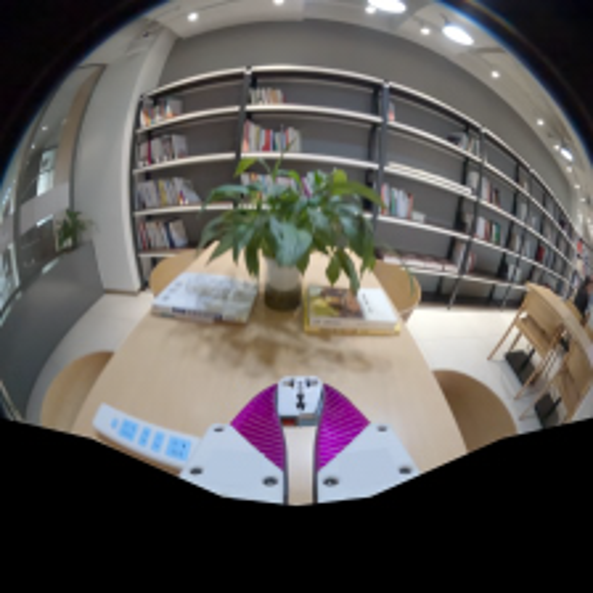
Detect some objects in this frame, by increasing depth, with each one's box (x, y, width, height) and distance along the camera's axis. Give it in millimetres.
- white power strip: [315, 424, 106, 79]; 70 mm
- white power strip: [93, 405, 106, 66]; 209 mm
- white book: [307, 283, 93, 48]; 519 mm
- white book: [151, 273, 108, 50]; 529 mm
- wooden chair: [148, 251, 51, 45]; 856 mm
- wooden chair: [373, 259, 48, 61]; 868 mm
- white book: [151, 138, 13, 26]; 1474 mm
- white book: [172, 135, 16, 24]; 1483 mm
- white book: [169, 220, 19, 29]; 1949 mm

